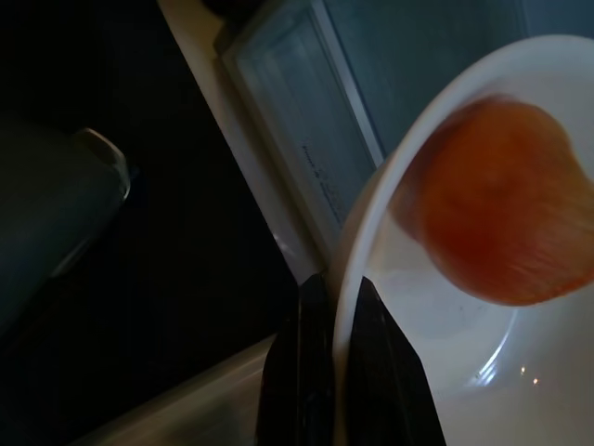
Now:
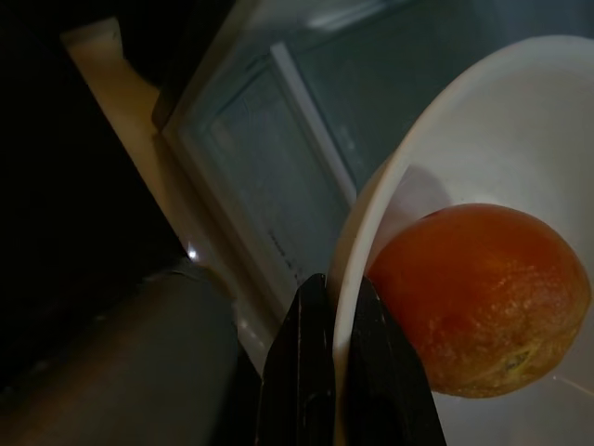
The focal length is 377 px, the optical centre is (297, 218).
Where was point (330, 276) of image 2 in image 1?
on the gripper
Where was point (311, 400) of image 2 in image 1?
on the gripper
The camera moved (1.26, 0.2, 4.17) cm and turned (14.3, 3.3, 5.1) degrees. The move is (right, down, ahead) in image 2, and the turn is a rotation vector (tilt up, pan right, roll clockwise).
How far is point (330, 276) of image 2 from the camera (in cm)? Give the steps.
In image 1: it moves with the camera, so can't triangulate
Depth by eye ≈ 8.6 cm
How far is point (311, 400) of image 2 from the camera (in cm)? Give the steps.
In image 1: it moves with the camera, so can't triangulate
Depth by eye ≈ 6.6 cm
